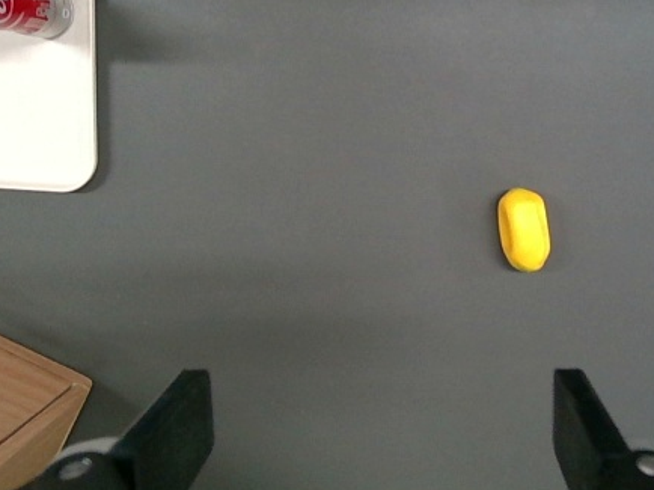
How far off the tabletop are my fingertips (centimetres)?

42.7

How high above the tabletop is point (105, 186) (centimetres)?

0.0

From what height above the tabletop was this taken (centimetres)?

57.4

